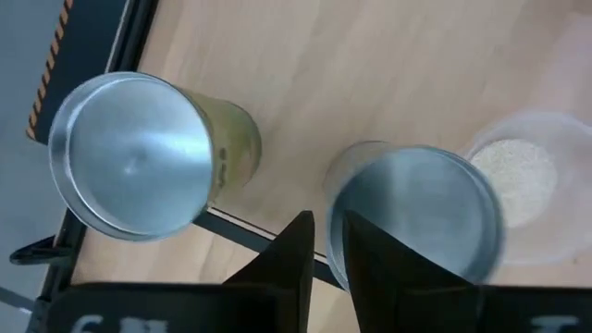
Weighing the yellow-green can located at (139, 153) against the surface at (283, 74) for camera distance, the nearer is the yellow-green can located at (139, 153).
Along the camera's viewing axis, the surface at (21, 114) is 130cm out.
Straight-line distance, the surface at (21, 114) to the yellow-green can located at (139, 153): 166cm.
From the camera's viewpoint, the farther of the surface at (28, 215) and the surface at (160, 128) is the surface at (28, 215).
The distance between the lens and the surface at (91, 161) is 13cm.
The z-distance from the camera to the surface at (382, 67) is 20cm.
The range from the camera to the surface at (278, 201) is 22cm.
